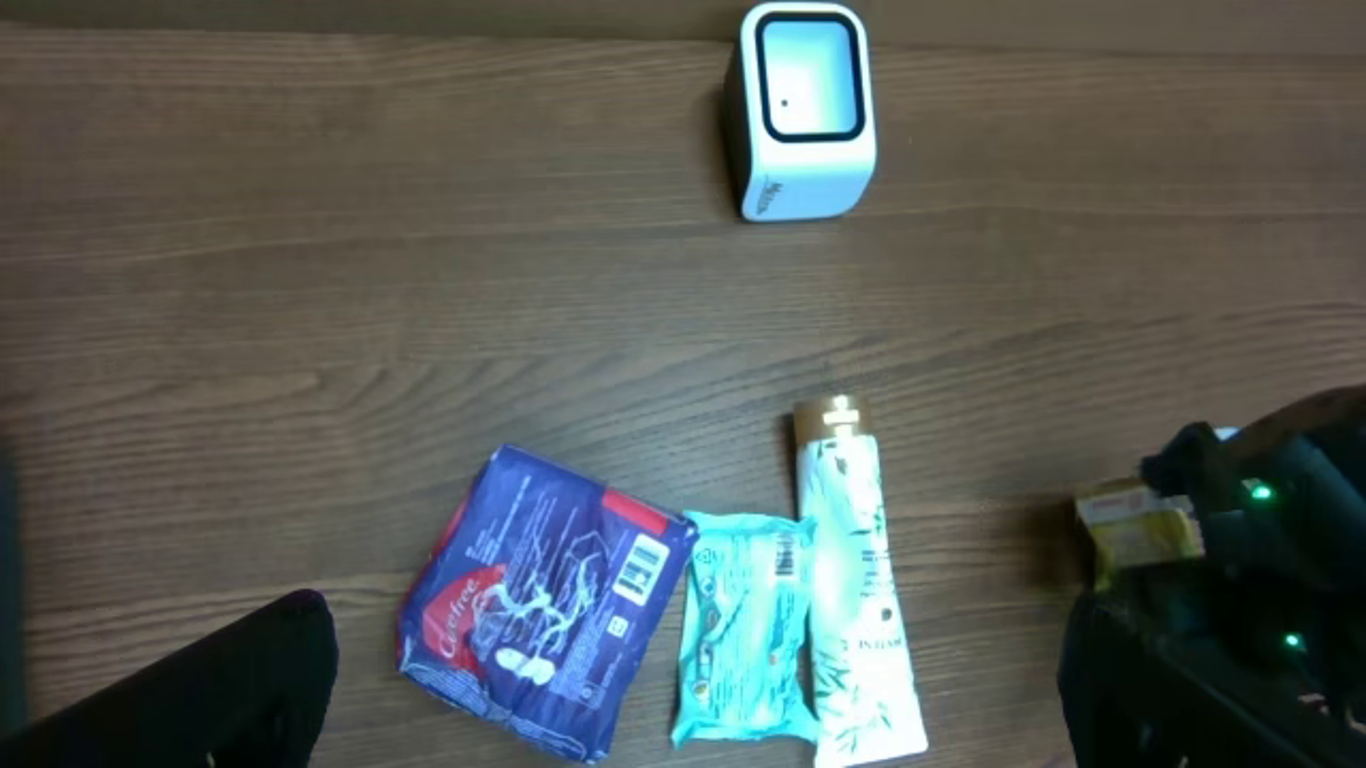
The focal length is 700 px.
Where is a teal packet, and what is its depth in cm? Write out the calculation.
Location: (741, 702)
Endpoints: (684, 630), (805, 630)
Size in pixels = 805 - 684 = 121 px
Physical size ≈ 7.0 cm
Distance = focal length * physical size / size in pixels = 700 * 7.0 / 121 = 40.5 cm
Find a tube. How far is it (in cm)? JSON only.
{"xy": [861, 651], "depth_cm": 38.9}
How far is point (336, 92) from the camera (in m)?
0.475
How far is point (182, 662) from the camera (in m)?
0.071
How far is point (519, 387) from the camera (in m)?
0.436
